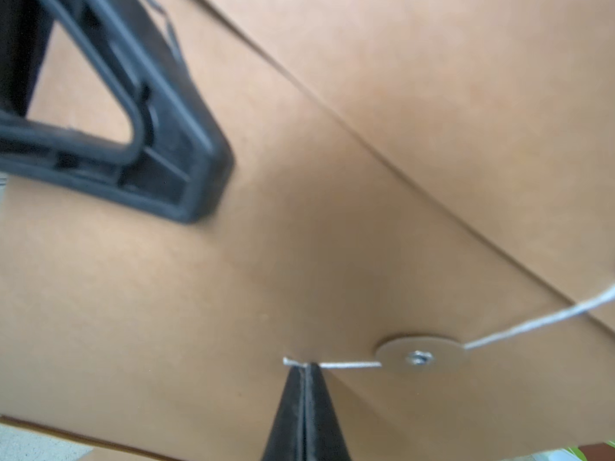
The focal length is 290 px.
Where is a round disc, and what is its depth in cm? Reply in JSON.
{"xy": [412, 352], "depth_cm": 8.5}
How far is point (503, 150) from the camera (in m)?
0.055
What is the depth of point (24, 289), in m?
0.094
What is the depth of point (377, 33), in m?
0.048
